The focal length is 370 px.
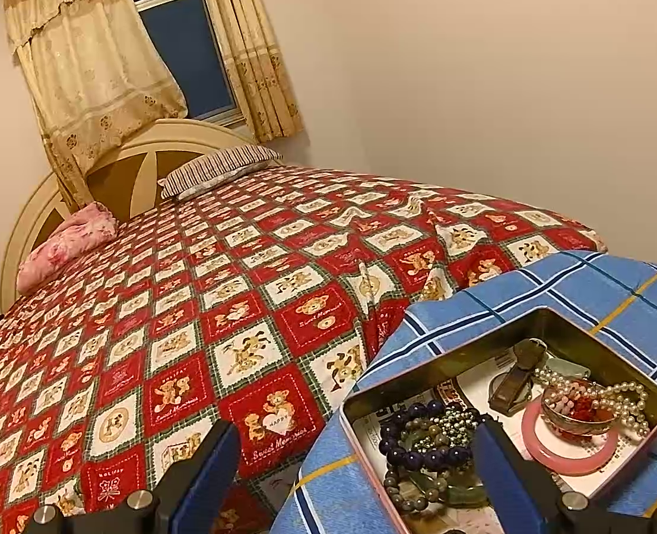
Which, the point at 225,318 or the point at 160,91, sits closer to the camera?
the point at 225,318

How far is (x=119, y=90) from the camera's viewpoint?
1627mm

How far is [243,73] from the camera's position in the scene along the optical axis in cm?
192.6

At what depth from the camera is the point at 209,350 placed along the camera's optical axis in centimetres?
42.2

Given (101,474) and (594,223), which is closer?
(101,474)

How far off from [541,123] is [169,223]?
1538 millimetres

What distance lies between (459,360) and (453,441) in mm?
75

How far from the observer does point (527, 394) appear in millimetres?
240

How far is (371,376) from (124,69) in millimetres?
2178

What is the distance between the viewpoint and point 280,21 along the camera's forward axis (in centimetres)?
197.5

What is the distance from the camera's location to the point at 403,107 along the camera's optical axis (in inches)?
76.31

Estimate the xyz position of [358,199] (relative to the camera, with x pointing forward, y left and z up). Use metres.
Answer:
(0.855, -0.068, 0.161)

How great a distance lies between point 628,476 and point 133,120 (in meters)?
2.27

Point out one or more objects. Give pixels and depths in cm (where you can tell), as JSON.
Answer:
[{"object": "red teddy-bear quilt", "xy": [174, 335], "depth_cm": 48.3}, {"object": "dark clip", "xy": [512, 388], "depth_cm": 24.1}, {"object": "pearl necklace", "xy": [619, 400]}, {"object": "dark purple bead bracelet", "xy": [423, 457]}, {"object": "pink bangle", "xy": [571, 454]}]

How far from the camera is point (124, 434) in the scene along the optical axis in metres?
0.33

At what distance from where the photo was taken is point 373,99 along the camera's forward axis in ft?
6.99

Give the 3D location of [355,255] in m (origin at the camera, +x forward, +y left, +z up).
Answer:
(0.513, -0.037, 0.016)

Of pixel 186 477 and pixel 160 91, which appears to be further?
pixel 160 91
